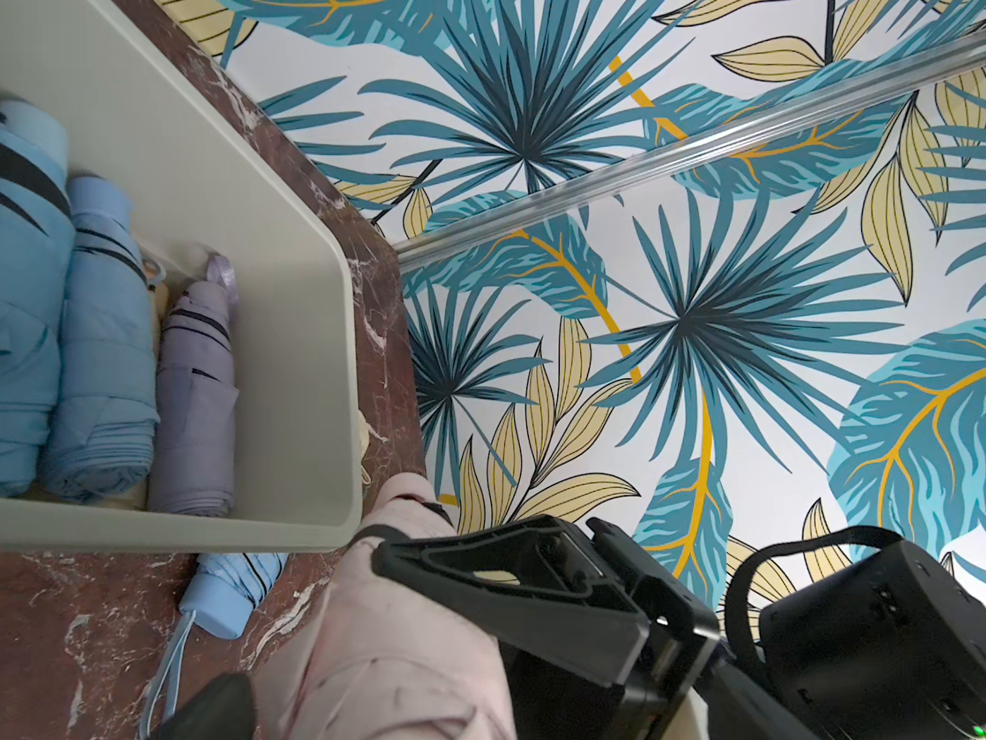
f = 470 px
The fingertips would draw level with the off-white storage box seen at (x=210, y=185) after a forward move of 25.4 centimetres.
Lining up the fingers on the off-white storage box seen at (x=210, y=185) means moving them 16.0 centimetres left and 7.8 centimetres up.
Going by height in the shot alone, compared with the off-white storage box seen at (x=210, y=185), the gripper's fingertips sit lower.
